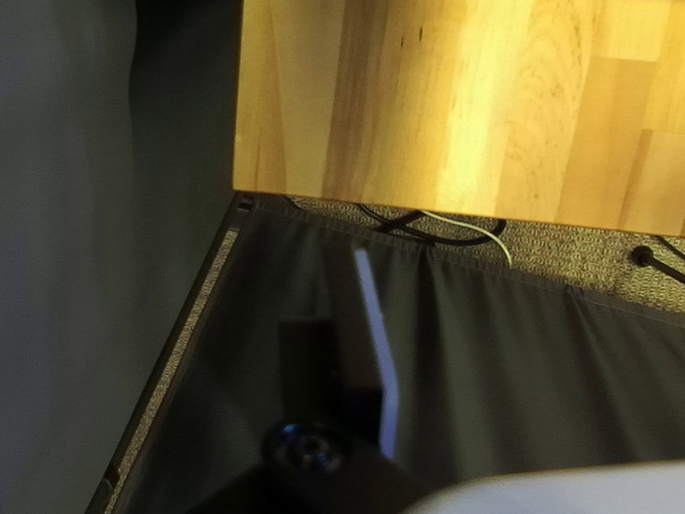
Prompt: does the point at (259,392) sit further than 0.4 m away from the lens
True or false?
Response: true

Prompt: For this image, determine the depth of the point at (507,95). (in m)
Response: 0.511

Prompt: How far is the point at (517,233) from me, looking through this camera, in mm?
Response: 1207

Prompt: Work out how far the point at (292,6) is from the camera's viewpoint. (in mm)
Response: 495

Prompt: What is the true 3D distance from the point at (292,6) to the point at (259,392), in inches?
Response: 16.2

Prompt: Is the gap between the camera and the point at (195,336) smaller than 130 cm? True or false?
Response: true

